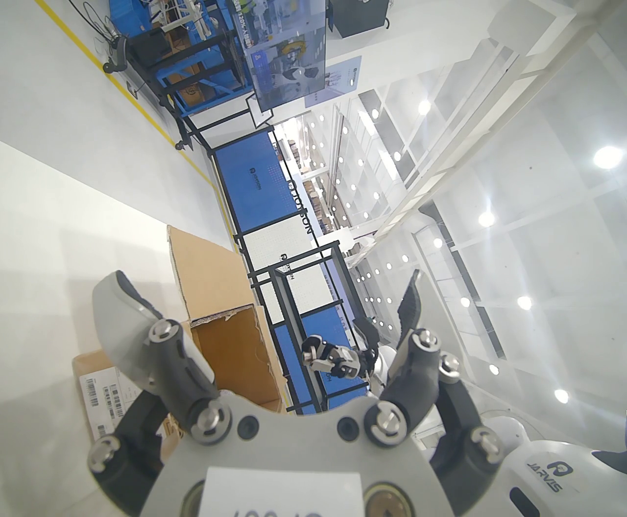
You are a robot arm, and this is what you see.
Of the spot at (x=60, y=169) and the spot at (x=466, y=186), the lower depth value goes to the spot at (x=60, y=169).
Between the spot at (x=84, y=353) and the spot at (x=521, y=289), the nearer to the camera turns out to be the spot at (x=84, y=353).
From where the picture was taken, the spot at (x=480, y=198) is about 14.2 feet away.
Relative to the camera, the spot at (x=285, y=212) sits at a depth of 11.6 feet.
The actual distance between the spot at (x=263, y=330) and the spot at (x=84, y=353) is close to 1.2 feet.
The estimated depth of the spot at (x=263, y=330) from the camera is 1.9 feet.
